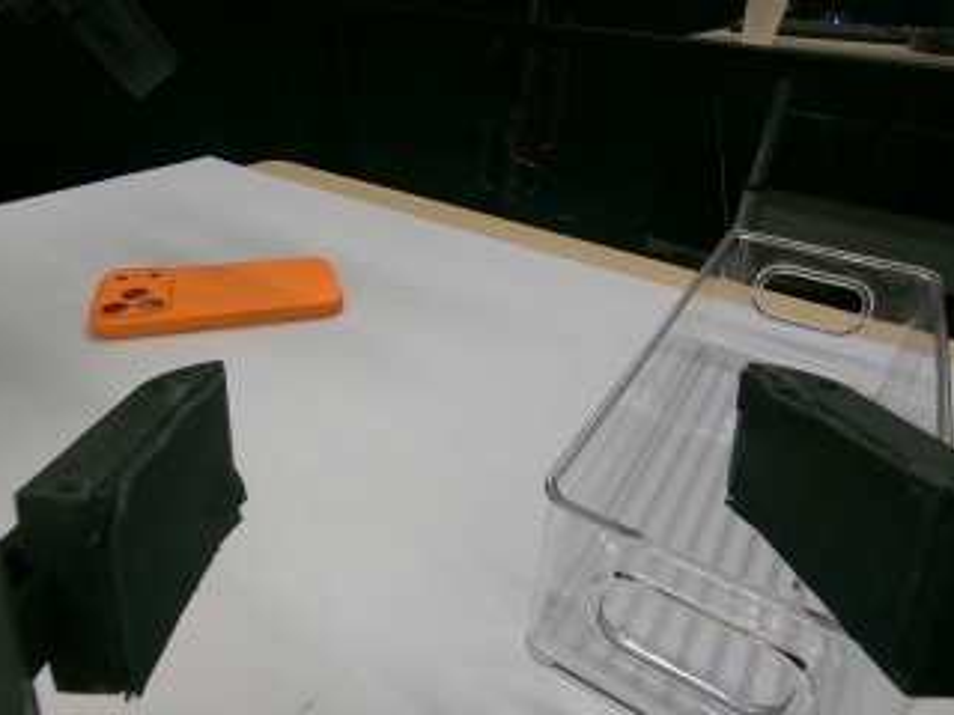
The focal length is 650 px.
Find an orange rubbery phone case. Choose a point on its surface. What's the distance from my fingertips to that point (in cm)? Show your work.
Where the fingertips would meet: at (476, 394), depth ≈ 11.2 cm
Orange rubbery phone case: at (150, 302), depth ≈ 39.7 cm
Forward = object depth - fingertip depth = 39.7 - 11.2 = 28.5 cm
Right of the fingertips ≈ -17.7 cm
Down from the fingertips ≈ -4.0 cm
Straight-line distance = sqrt(forward^2 + right^2 + down^2) = sqrt(28.5^2 + (-17.7)^2 + (-4.0)^2) = 33.8 cm
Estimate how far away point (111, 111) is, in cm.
125.9
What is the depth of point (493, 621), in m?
0.228
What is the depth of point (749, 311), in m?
0.378
